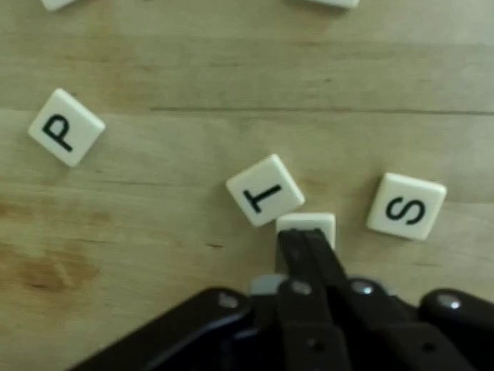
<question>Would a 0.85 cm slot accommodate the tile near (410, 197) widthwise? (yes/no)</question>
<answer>no</answer>
